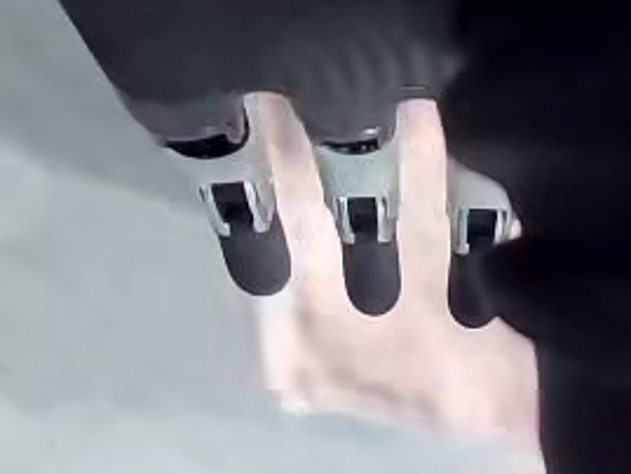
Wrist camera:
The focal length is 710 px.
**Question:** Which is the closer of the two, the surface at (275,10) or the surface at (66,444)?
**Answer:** the surface at (275,10)

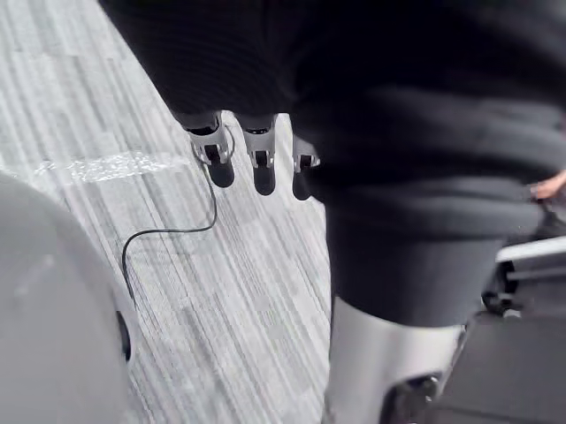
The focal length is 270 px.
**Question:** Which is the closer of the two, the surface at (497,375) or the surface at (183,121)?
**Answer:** the surface at (183,121)

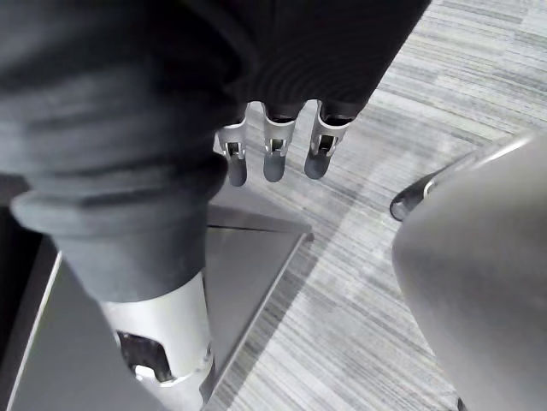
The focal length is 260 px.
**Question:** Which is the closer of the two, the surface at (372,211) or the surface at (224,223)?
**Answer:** the surface at (224,223)

